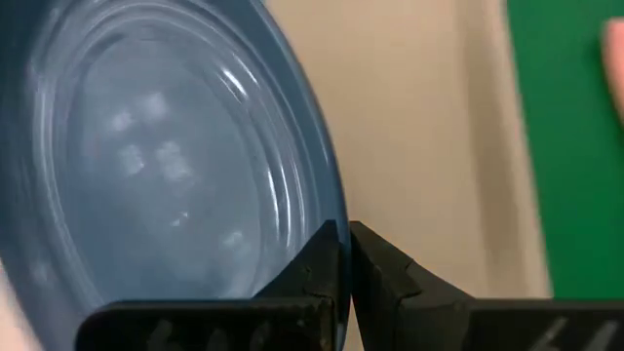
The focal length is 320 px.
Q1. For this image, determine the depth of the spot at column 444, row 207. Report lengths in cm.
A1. Approximately 21.0 cm.

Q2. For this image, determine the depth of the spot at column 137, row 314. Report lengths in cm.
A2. Approximately 3.5 cm.

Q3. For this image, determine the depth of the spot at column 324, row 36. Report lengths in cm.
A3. Approximately 24.8 cm.

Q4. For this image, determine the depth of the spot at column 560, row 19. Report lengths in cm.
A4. Approximately 24.2 cm.

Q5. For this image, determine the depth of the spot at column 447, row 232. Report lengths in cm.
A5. Approximately 20.3 cm.

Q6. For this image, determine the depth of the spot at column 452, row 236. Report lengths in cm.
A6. Approximately 20.2 cm.

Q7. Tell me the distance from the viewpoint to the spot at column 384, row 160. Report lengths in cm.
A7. Approximately 22.6 cm.

